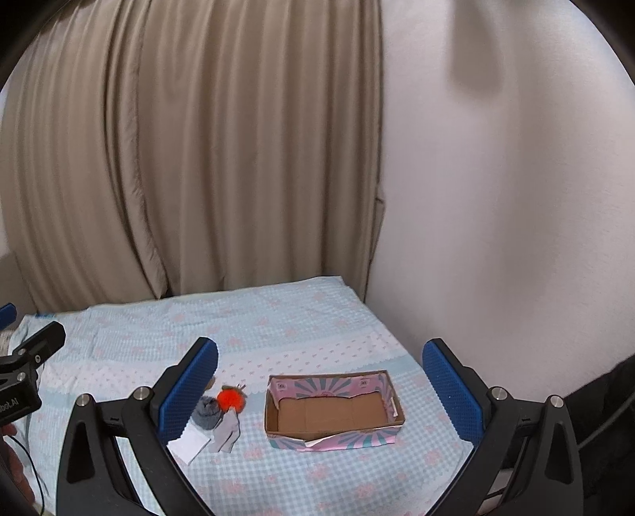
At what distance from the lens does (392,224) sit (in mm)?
991

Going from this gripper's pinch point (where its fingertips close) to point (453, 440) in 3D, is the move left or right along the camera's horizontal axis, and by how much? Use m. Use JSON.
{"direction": "right", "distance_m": 0.364}

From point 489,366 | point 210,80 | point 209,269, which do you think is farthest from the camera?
point 209,269

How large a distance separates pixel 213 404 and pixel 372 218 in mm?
958

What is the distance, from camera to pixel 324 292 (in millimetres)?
1052

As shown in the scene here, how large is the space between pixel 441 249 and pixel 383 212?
14.28 inches

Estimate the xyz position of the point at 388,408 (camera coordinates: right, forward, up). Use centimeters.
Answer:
(18.4, 53.5, -35.8)

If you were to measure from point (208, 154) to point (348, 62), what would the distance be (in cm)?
71.2

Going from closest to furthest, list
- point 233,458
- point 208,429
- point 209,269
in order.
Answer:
point 233,458 → point 208,429 → point 209,269

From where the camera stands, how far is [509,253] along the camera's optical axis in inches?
20.10

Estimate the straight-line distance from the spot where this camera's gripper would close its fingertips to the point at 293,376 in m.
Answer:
0.517

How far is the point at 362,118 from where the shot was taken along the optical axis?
2.977 ft

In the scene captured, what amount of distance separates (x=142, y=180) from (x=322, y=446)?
1114mm

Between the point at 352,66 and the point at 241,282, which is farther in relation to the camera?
the point at 241,282

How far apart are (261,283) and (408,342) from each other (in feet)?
2.404

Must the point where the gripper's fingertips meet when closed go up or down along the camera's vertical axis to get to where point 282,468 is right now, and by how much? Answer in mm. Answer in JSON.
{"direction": "down", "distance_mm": 421}

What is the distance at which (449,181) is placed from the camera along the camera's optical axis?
26.39 inches

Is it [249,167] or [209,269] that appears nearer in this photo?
[249,167]

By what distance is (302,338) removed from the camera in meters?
0.829

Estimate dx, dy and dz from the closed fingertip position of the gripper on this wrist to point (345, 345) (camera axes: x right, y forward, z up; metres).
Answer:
(0.096, 0.678, -0.228)

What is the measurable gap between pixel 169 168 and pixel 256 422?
0.965m

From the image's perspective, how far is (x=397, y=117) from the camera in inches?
32.23

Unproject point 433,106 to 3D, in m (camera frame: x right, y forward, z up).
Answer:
(0.400, 0.636, 0.556)

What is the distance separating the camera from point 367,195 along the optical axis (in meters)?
1.046

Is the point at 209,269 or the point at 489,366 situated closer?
the point at 489,366

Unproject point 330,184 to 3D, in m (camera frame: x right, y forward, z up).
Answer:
(0.061, 1.062, 0.377)

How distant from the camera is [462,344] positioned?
69.6cm
